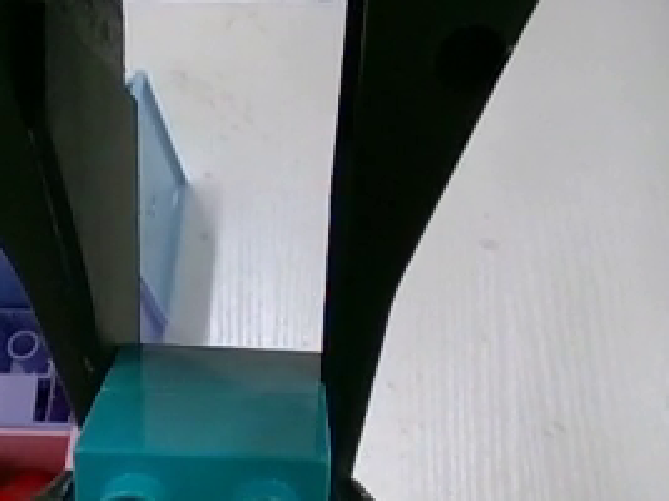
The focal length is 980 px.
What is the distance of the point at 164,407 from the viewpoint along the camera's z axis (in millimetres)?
128

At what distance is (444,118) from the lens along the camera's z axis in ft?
0.371

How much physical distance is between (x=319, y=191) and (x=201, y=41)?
110 mm

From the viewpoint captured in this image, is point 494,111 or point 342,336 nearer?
point 342,336

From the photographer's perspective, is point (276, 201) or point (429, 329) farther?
point (276, 201)

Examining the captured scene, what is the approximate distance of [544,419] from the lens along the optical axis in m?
0.380

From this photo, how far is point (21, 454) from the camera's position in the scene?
0.337 metres

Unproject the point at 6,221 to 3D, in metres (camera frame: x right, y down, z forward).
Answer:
(-0.041, -0.004, 0.122)

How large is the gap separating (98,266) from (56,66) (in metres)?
0.031

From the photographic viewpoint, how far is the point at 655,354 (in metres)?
0.391

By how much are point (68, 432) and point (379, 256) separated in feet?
0.728

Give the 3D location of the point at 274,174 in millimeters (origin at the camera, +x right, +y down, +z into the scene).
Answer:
(-28, -34, 452)

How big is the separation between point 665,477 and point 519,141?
0.160 metres

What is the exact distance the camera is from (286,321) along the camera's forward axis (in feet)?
1.355

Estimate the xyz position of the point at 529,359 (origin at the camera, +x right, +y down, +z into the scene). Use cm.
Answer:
(7.7, 4.4, 39.4)

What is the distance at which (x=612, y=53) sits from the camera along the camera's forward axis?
1.532 feet

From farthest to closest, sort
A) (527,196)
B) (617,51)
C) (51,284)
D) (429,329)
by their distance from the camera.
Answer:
1. (617,51)
2. (527,196)
3. (429,329)
4. (51,284)

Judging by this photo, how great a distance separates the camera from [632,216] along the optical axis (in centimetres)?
42.3

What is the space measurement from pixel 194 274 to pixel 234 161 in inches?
2.37

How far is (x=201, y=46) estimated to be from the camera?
49.6cm

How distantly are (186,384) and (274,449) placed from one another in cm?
2.3

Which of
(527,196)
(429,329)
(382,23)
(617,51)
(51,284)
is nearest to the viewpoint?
(382,23)
